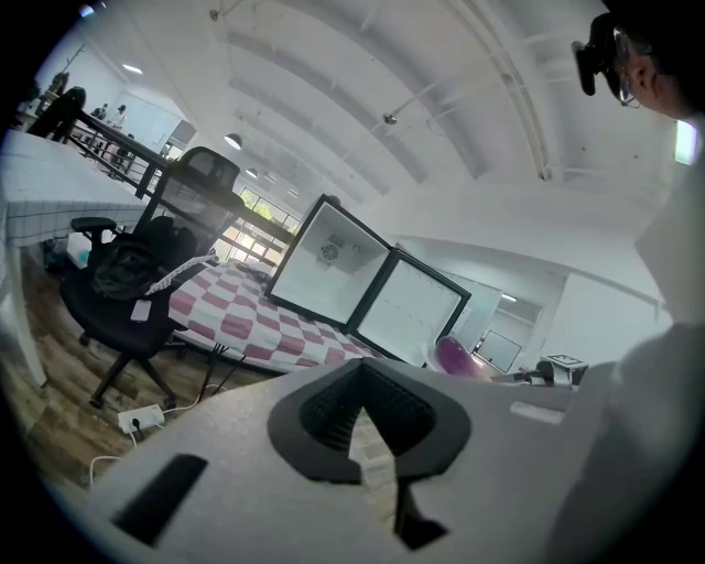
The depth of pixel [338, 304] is 1.0 metres.
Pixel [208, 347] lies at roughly 0.8 metres from the camera.
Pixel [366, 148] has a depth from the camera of 3.2 metres.
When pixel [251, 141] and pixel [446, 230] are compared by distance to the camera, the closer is pixel [446, 230].
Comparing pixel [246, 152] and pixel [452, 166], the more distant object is pixel [246, 152].
